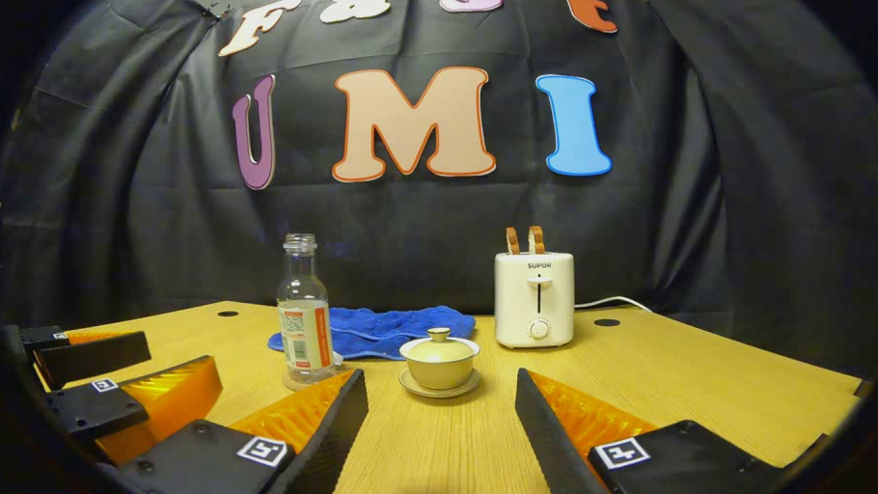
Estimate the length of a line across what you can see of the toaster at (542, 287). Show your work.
True span ≈ 12.5 cm
Endpoints: (495, 287), (573, 287)
Apparent span = 573 - 495 = 78 px
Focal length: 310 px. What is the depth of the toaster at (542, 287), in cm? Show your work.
Distance from the camera = focal length * true span / apparent span = 310 * 12.5 / 78 = 49.7 cm
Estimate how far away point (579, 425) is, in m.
0.087
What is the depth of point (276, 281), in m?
0.710
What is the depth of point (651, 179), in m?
0.637
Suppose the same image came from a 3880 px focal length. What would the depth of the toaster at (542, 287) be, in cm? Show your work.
Distance from the camera = focal length * true span / apparent span = 3880 * 12.5 / 78 = 621.8 cm
